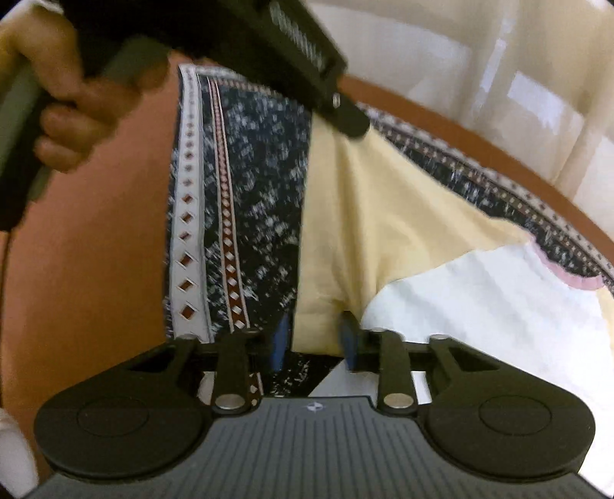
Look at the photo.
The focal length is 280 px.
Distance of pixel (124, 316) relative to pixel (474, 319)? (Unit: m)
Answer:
0.253 m.
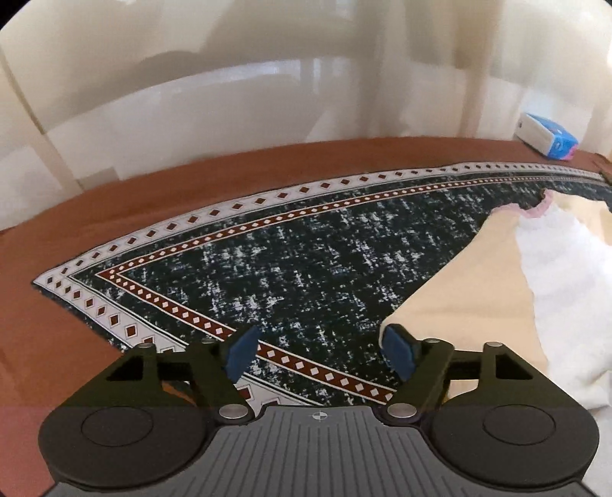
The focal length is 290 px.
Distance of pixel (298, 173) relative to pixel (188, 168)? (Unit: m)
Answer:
0.144 m.
